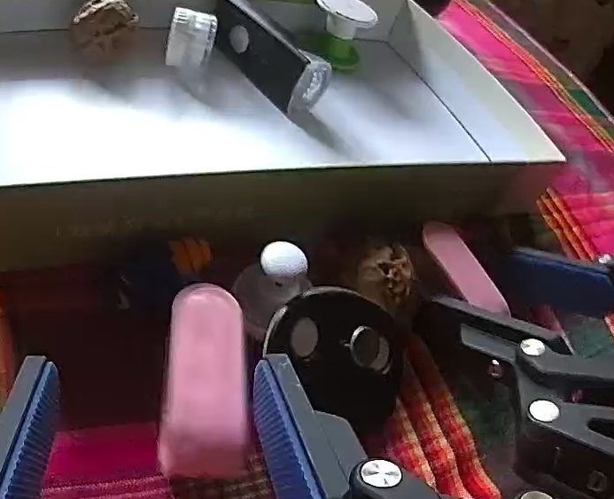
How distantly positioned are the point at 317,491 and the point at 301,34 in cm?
26.4

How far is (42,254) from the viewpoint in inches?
5.56

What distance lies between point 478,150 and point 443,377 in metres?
0.143

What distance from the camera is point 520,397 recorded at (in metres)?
0.131

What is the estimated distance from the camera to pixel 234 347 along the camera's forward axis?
13.1cm

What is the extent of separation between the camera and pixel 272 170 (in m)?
0.154

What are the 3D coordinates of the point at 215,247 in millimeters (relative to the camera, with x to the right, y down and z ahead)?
(-29, -1, 171)

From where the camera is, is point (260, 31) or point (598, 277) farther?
point (260, 31)

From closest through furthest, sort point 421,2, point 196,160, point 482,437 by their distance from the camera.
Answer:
1. point 482,437
2. point 196,160
3. point 421,2

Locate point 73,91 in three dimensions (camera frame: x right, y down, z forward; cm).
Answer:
(-9.3, -6.5, 20.2)

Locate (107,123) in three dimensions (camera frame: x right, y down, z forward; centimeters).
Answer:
(-7.6, -4.9, 19.7)

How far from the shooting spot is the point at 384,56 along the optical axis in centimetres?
31.3

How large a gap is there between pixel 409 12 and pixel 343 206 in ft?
0.598

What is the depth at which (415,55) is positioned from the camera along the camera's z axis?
30.9 cm

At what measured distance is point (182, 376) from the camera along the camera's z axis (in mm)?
122

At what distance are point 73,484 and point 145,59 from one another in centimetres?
18.7

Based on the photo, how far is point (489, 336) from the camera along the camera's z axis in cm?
16.0

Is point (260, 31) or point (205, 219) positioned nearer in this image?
point (205, 219)

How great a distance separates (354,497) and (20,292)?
0.366 feet

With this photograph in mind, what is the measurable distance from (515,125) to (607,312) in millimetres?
114

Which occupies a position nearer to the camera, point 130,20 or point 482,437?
point 482,437

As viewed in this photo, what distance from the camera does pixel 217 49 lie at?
0.256m

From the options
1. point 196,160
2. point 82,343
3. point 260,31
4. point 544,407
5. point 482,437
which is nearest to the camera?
point 544,407
